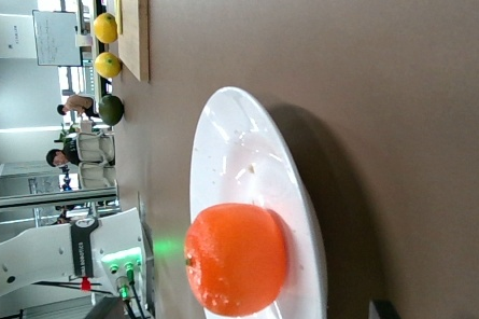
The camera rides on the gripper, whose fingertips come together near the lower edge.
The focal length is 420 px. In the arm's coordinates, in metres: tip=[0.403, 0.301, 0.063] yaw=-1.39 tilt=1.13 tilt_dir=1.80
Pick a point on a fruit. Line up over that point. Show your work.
Fruit: at (236, 252)
Where the gripper would land: (315, 292)
Offset right in the image: about -0.083 m
Offset up in the image: about -0.010 m (measured in the arm's xy plane; from this camera angle, the point appears above the landing spot)
Image right, in the arm's axes = (cos(yaw), sin(yaw)) = (cos(-1.39), sin(-1.39)) = (0.180, -0.984)
Image up, in the arm's axes = (-sin(yaw), cos(yaw)) = (0.984, 0.180)
Move = offset right * image right + offset up * image up = -0.083 * (0.180, -0.984) + (-0.010) * (0.984, 0.180) = (-0.025, 0.080) m
New position = tip + move = (0.403, 0.301) + (-0.025, 0.080) = (0.378, 0.381) m
Distance to move = sqrt((-0.025)^2 + 0.080^2) = 0.084 m
Lined up before moving (within 0.02 m)? 0.084 >= 0.02, so no
